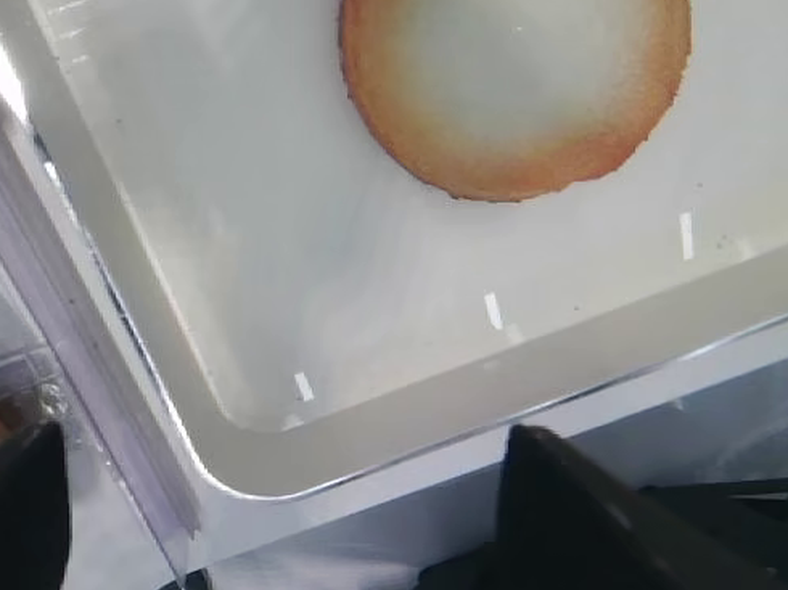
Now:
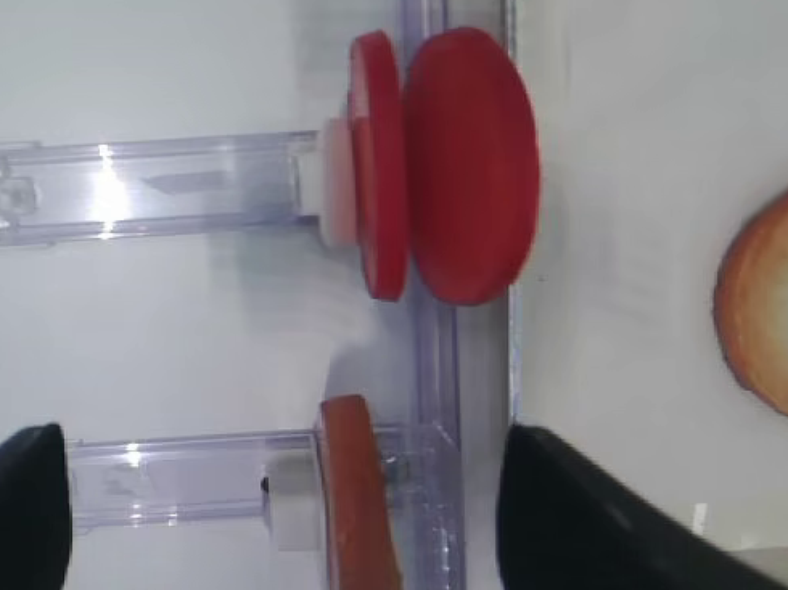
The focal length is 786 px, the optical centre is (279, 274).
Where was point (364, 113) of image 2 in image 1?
out of view
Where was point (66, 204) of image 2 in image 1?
out of view
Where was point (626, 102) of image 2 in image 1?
out of view
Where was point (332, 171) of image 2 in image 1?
out of view
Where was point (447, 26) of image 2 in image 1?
out of view
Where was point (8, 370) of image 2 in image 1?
out of view
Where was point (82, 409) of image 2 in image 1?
out of view
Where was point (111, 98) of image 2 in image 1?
out of view
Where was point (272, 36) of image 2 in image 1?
out of view
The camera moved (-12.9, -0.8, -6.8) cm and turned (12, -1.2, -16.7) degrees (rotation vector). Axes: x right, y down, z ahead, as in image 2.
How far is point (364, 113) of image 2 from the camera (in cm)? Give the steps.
In image 1: out of view, so can't triangulate
Depth by eye ≈ 21.9 cm
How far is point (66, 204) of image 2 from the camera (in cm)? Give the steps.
In image 1: out of view, so can't triangulate
Depth by eye ≈ 28.8 cm
